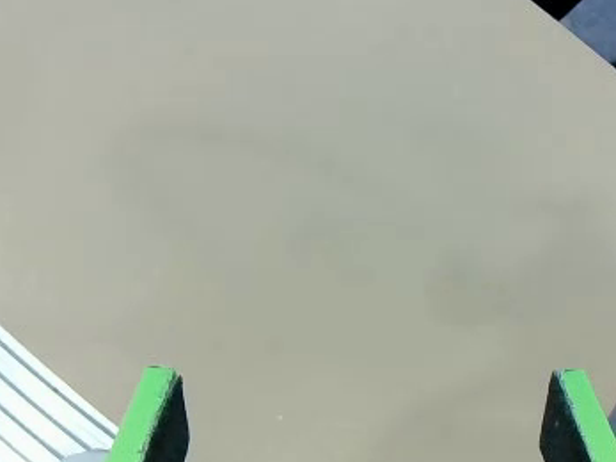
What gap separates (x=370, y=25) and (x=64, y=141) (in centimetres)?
31.9

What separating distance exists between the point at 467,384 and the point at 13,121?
1.630 feet

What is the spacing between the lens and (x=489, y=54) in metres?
0.631

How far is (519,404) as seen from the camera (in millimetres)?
578

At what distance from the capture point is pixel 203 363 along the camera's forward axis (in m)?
0.557

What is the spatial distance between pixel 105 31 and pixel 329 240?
0.300 metres

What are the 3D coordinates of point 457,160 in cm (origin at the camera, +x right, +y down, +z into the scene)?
(14.3, -6.7, 60.8)

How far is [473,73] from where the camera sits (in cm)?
62.6

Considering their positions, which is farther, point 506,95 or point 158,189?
point 506,95

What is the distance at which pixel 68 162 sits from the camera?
0.573 meters

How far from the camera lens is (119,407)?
0.544 meters

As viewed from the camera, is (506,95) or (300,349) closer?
(300,349)

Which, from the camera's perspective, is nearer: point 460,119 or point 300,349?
point 300,349

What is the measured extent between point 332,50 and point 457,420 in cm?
37.3

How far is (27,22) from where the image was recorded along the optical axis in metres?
0.589

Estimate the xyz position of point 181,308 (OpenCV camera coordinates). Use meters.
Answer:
(-0.112, 0.069, 0.563)

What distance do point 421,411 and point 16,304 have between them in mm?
382

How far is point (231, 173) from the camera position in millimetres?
586

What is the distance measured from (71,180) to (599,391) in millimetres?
548

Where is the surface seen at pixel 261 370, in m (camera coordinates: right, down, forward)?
(-0.042, 0.123, 0.561)

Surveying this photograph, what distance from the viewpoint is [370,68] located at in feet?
2.016
